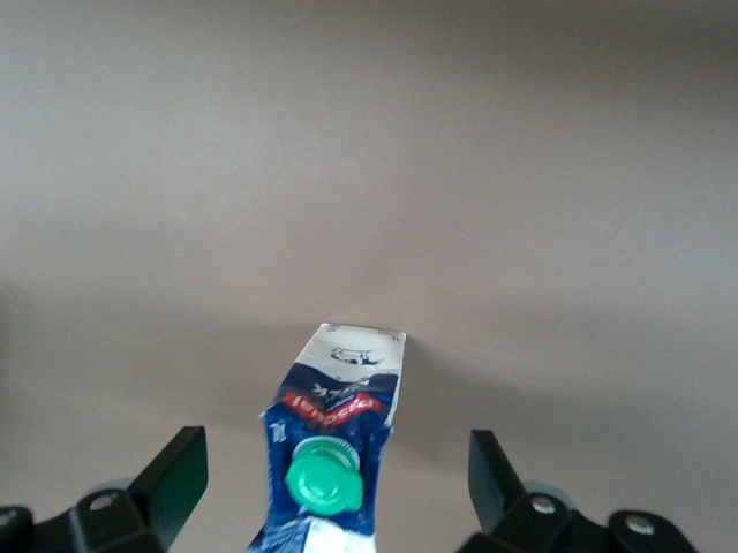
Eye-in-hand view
- Distance of pixel (x=664, y=214) from the lens? Report lengths in cm.
= 35.4
- If I'm looking through this camera, how far away is pixel (x=650, y=239)? Report lengths in cm.
= 35.8
- What's the z-distance of pixel (x=547, y=279) from the camera? Report lengths in cm.
= 37.0
- How far is pixel (x=53, y=317) from me, looking through this camera? Report lengths in cm.
= 42.3
- Estimate the distance from the camera to pixel (x=60, y=224). Report lengths in cm.
= 41.0
- Please report the distance between the lens and pixel (x=218, y=331). Report lengths in cm.
= 40.7
- Work out how far pixel (x=174, y=256) is from the camera's viewpoint. Report lengths in cm.
= 40.2
